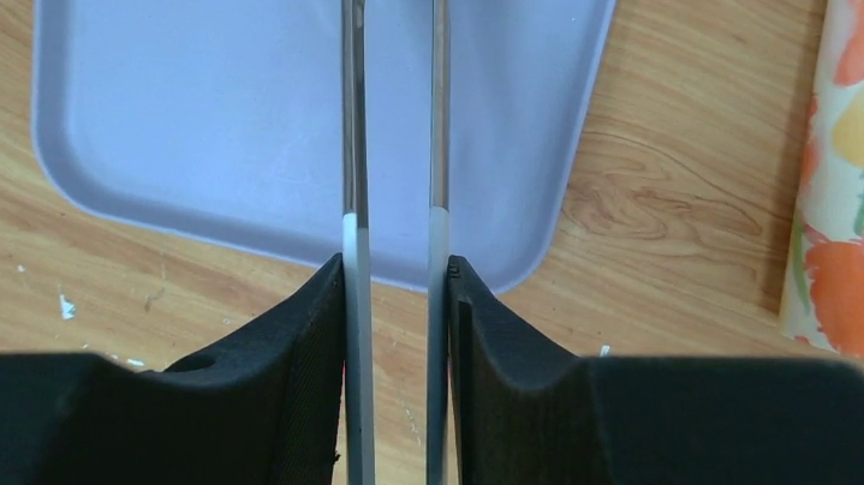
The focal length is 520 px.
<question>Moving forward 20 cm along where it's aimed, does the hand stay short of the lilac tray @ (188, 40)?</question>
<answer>No.</answer>
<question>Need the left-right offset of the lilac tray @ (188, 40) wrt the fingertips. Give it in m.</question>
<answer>0.091 m left.</answer>
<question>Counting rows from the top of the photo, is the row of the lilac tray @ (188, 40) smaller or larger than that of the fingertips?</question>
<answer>Smaller.</answer>
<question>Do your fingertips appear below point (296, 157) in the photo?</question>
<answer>Yes.</answer>
